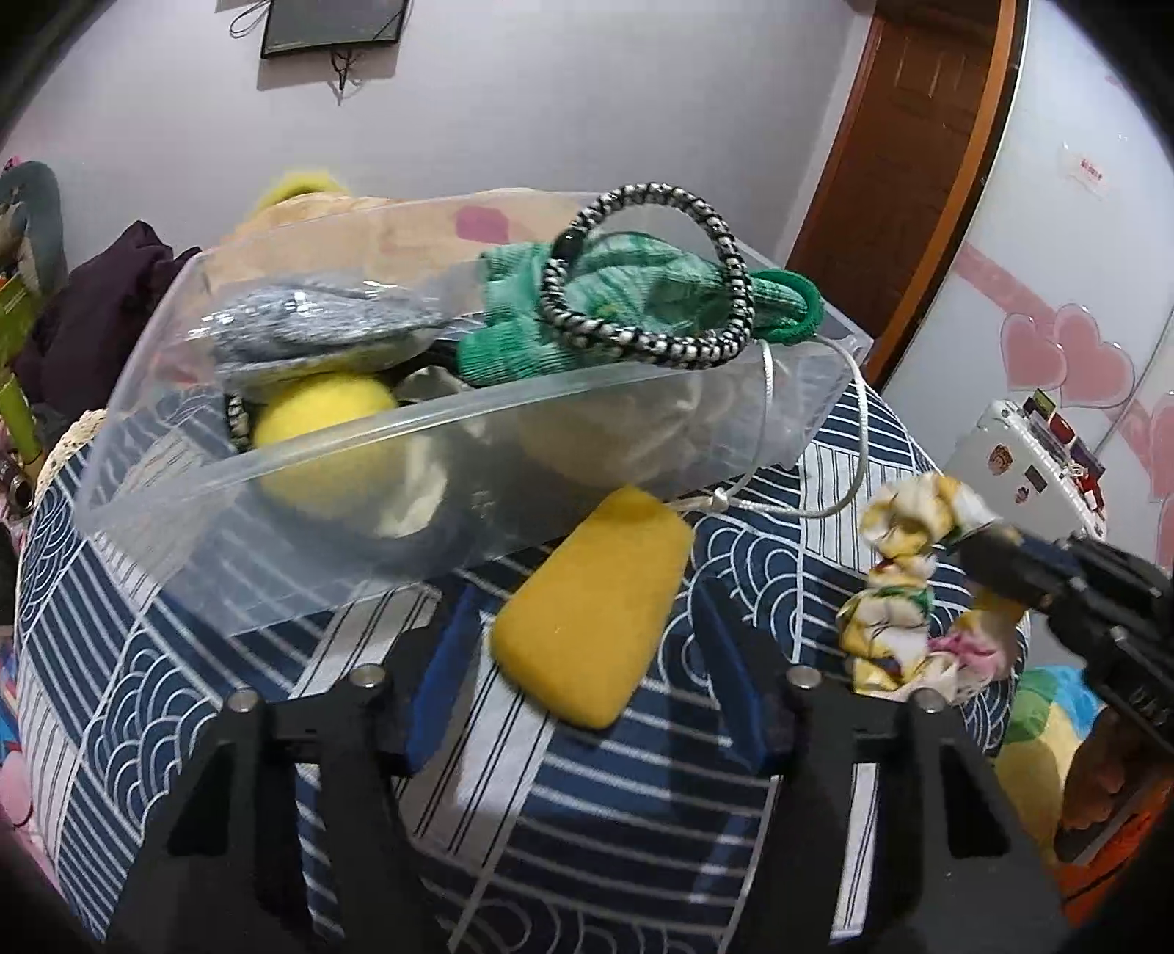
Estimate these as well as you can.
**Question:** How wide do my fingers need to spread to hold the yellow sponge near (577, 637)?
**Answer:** Maybe 0.037 m.

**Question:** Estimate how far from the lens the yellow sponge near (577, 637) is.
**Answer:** Around 0.105 m.

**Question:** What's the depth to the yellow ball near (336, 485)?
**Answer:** The yellow ball near (336, 485) sits about 0.085 m away.

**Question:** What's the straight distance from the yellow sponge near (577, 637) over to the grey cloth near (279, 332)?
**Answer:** 0.115 m or so.

